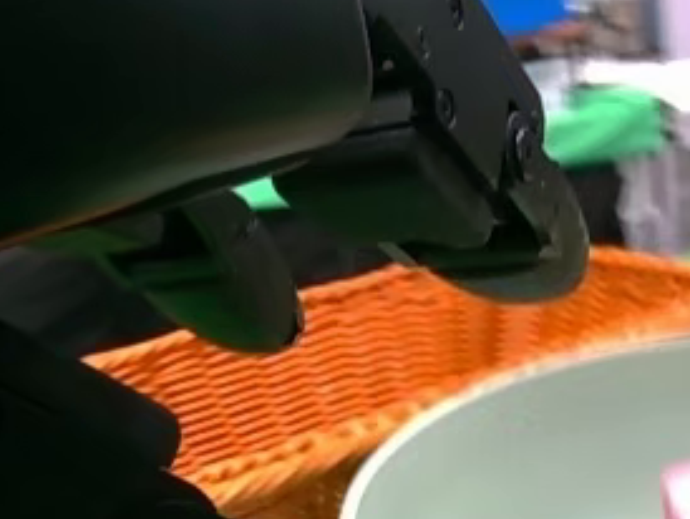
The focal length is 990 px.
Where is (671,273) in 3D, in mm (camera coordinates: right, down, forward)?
(152, 7, 458)

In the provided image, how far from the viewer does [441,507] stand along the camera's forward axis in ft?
0.995

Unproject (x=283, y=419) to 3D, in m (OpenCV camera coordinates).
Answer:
(-0.031, 0.081, 0.499)

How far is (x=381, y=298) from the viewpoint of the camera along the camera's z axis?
0.529 m

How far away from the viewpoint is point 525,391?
0.332 meters

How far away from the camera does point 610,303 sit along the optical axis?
0.491 meters

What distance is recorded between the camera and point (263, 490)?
0.315 metres

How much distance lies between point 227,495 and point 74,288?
25.04 inches

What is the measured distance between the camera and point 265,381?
0.500 m

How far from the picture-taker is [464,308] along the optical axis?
0.544m

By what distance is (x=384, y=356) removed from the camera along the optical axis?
0.524 m

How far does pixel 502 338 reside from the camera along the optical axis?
0.544m

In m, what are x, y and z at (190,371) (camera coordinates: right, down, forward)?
(-0.076, 0.055, 0.488)
